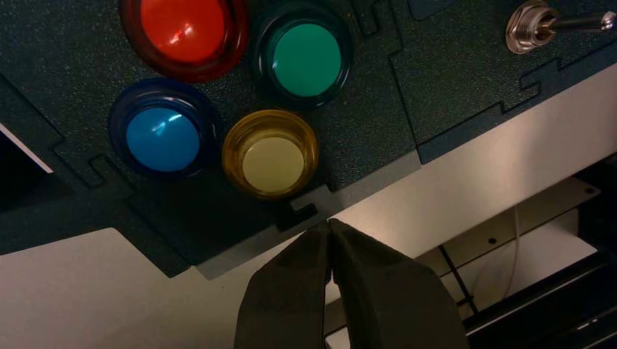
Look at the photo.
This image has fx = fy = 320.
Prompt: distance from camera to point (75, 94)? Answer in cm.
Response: Approx. 8.8cm.

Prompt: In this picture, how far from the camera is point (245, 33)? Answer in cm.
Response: Approx. 8.9cm.

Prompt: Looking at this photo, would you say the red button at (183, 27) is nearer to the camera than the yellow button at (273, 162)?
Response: Yes.

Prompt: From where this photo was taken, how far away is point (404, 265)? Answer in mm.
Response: Approx. 89mm.

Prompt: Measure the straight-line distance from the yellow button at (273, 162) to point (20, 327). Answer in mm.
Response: Approx. 253mm.

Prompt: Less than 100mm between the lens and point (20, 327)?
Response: No.

